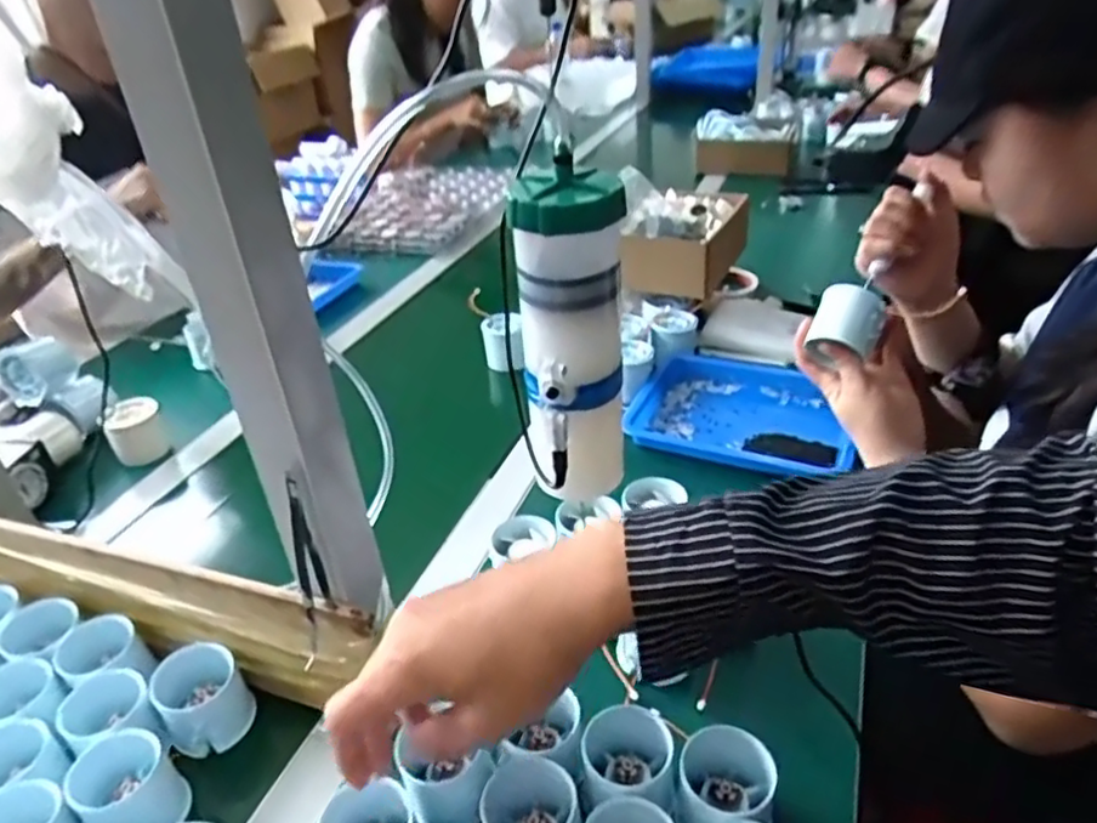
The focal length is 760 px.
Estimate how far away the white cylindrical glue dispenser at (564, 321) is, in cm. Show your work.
Opposite edges: (564, 140), (557, 498)
True size ≈ 19.2 cm
Size in pixels = √((564 - 557)² + (498 - 140)²) = 358 px
Depth = focal length · true size / size in pixels = 760 · 19.2 / 358 = 40.8 cm
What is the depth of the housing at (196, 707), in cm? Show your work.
Opposite edges: (177, 650), (228, 749)
True size ≈ 7.5 cm
Size in pixels = √((228 - 177)² + (749 - 650)²) = 111 px
Depth = focal length · true size / size in pixels = 760 · 7.5 / 111 = 51.4 cm
